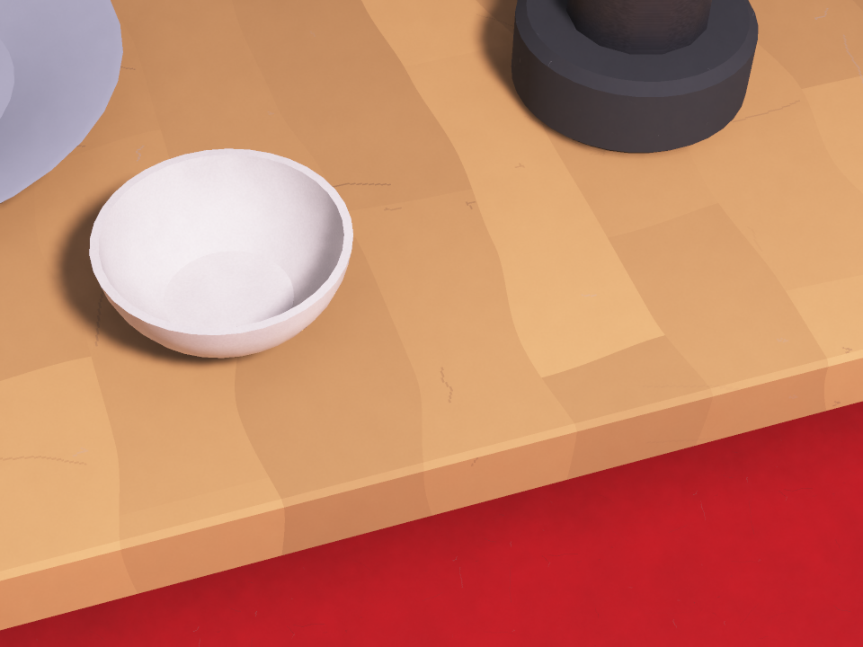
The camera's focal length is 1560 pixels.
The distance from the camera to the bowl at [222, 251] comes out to 0.552 m.
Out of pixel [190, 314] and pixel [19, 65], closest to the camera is pixel [190, 314].
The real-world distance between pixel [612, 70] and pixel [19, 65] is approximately 0.233 m.
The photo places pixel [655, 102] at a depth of 0.573 m.
